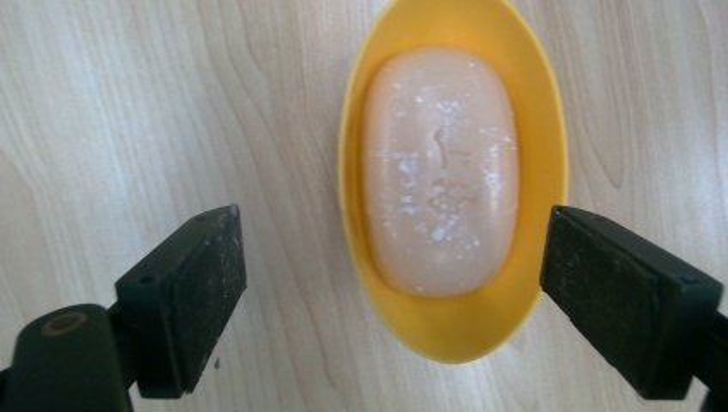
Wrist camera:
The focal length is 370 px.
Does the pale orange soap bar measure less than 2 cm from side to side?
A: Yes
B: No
B
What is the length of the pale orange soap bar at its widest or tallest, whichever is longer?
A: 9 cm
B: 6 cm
A
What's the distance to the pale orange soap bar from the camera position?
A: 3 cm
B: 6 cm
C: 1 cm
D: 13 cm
D
